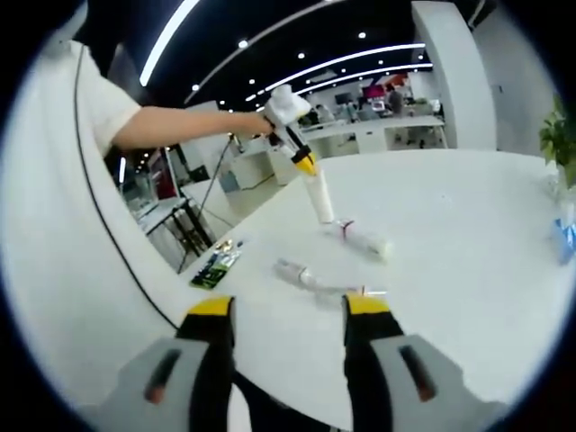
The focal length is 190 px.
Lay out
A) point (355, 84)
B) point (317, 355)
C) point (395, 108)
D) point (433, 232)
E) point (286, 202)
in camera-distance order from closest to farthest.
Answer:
point (317, 355) < point (433, 232) < point (286, 202) < point (395, 108) < point (355, 84)

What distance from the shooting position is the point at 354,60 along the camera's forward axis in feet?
13.416

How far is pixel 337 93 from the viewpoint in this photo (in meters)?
4.847

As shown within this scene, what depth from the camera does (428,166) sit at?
2.058ft

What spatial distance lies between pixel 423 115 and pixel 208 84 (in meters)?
4.584

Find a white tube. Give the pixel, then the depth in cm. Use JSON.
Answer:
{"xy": [319, 198], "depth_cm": 44.5}

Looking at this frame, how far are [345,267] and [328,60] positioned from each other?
531.0 centimetres

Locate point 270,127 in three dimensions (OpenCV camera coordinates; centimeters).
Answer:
(-3.8, -17.5, 35.3)

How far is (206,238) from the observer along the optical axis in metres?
0.931

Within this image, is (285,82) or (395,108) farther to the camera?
(285,82)

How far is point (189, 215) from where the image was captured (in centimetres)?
85.5

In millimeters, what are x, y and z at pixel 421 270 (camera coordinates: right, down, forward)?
(244, 104, 275)

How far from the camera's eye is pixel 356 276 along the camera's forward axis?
1.085ft

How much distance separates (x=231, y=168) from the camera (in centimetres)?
387.0

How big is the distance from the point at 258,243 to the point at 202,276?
0.199m

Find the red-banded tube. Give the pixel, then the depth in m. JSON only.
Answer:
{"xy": [364, 241], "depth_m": 0.374}

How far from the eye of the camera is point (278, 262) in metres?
0.413

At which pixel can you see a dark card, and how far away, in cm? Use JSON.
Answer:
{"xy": [216, 263], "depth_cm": 53.2}

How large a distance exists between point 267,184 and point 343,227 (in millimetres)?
3414

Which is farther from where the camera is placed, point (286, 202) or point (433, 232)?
point (286, 202)
